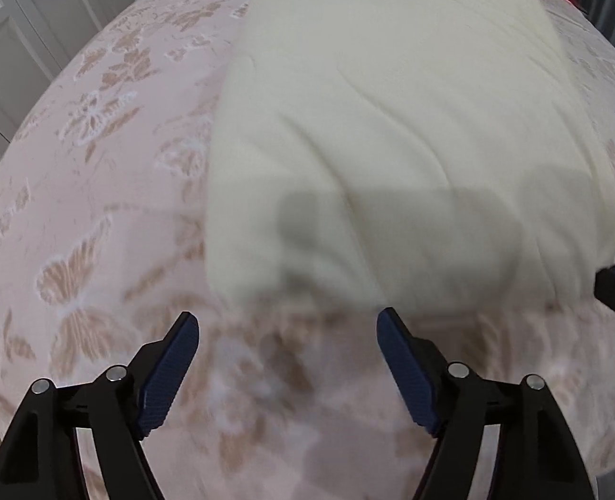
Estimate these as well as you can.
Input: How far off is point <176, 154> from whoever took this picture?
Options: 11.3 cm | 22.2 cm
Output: 22.2 cm
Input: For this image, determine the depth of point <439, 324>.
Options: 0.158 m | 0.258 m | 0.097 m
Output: 0.158 m
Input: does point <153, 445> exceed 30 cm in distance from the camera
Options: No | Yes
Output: No
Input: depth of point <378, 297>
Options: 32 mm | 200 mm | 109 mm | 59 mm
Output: 109 mm
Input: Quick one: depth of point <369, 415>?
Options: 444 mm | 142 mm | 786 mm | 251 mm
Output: 142 mm
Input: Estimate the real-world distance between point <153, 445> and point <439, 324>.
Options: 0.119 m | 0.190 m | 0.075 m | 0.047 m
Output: 0.190 m
